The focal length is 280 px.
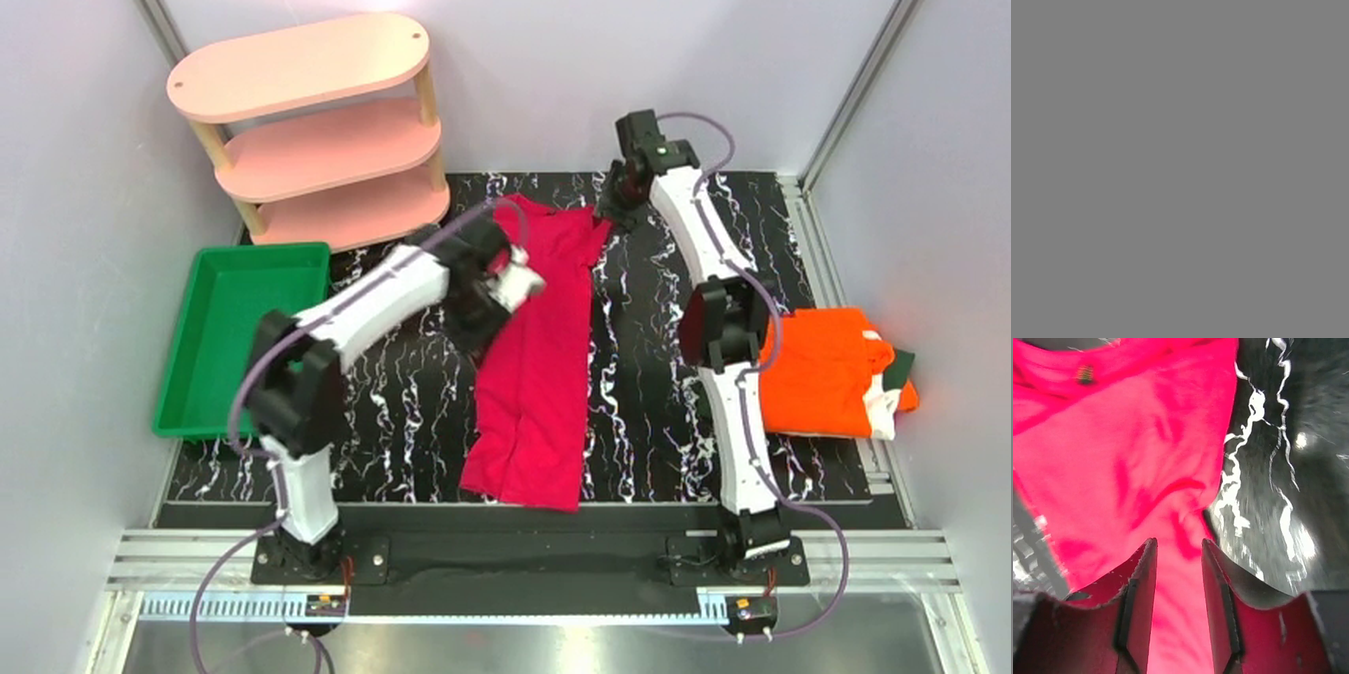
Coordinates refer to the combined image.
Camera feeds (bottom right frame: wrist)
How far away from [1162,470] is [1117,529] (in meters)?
0.079

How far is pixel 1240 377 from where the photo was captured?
195mm

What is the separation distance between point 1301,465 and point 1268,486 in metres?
0.029

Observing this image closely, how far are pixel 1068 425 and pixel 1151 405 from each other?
0.262 feet

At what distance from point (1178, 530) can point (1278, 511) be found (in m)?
0.087

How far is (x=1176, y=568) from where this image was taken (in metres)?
0.266

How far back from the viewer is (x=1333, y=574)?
230 millimetres

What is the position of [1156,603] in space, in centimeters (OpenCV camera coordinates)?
(-2.6, 10.6, 29.7)

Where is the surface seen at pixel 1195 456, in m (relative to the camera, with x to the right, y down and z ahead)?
(0.011, -0.039, 0.218)

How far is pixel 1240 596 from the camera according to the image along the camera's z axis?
0.072 meters

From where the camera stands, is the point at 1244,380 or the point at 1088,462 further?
the point at 1088,462

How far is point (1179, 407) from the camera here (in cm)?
20.4

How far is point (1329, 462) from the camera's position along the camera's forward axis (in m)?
0.198

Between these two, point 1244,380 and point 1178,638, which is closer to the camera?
point 1244,380

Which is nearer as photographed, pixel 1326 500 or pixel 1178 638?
pixel 1326 500

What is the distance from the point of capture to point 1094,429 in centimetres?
22.9

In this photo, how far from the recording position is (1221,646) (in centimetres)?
8.0
